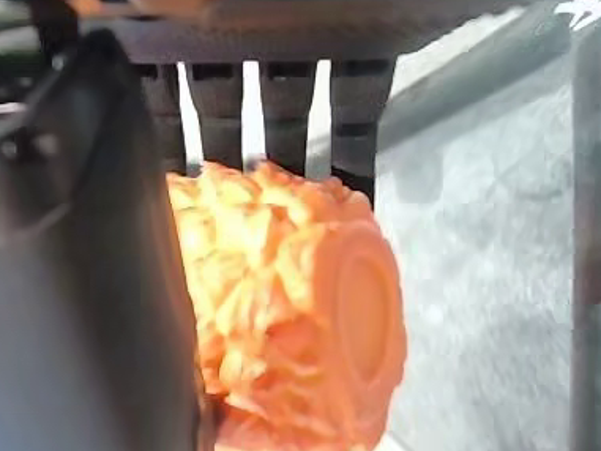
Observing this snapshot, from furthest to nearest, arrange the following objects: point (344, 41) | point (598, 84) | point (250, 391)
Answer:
point (598, 84), point (250, 391), point (344, 41)

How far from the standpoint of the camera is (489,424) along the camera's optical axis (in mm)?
301

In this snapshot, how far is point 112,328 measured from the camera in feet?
0.192

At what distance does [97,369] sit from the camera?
0.059m

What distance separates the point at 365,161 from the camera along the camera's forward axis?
135 millimetres

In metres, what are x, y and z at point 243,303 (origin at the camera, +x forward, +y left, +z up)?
(0.107, 0.013, -0.017)

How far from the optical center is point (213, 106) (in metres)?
0.132

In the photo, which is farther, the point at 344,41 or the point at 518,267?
the point at 518,267

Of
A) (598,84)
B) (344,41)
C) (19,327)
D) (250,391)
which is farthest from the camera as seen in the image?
(598,84)

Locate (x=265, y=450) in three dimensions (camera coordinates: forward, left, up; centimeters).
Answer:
(10.9, 0.8, -4.9)

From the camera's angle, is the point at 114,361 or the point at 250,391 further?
the point at 250,391

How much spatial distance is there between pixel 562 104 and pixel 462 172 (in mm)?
61

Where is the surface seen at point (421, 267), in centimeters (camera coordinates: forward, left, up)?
(32.1, -7.6, -2.6)

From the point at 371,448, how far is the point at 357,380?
0.017 metres

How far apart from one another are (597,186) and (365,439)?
0.198 meters

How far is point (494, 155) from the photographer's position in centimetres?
28.2

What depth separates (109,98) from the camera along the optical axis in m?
0.050

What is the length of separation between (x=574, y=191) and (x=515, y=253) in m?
0.044

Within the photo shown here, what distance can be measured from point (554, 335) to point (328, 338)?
210mm

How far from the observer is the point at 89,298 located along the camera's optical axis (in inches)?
2.16

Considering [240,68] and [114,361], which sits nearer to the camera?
[114,361]

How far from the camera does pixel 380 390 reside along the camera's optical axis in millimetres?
123

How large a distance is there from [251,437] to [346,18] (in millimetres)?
88
